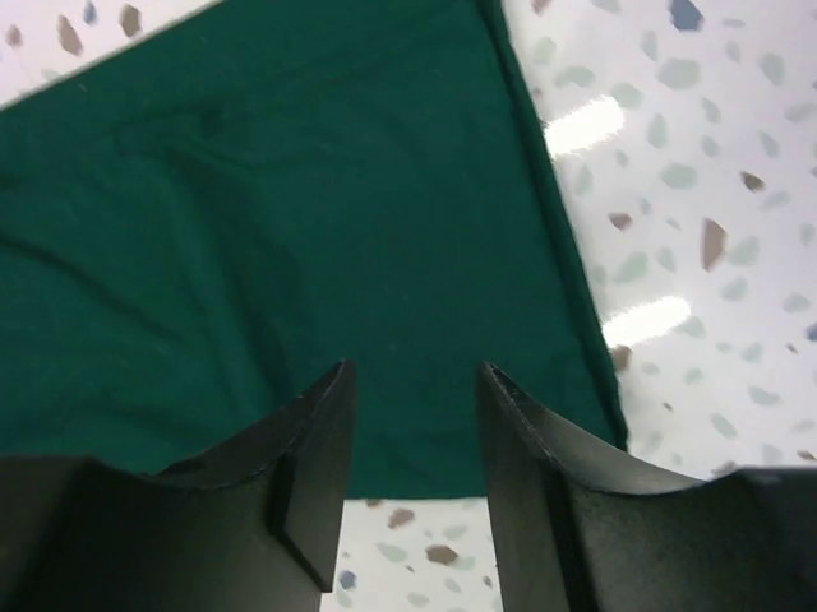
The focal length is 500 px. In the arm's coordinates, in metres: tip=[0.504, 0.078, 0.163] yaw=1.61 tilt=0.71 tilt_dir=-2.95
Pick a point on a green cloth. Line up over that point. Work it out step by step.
Green cloth: at (287, 188)
Going straight down, the gripper lands at: (448, 302)
Error right in the picture ≈ -0.093 m
Error up in the picture ≈ 0.065 m
Picture right, in the arm's axes = (cos(yaw), sin(yaw)) = (cos(1.61), sin(1.61)) = (-0.039, 0.999)
Picture up, in the arm's axes = (-sin(yaw), cos(yaw)) = (-0.999, -0.039)
Move = error right × picture right + error up × picture up = -0.093 × (-0.039, 0.999) + 0.065 × (-0.999, -0.039) = (-0.061, -0.095) m
New position = tip + move = (0.504, 0.078) + (-0.061, -0.095) = (0.443, -0.017) m
Distance to move = √((-0.061)² + (-0.095)²) = 0.113 m
Lined up already (within 0.02 m)? 0.113 ≥ 0.02, so no
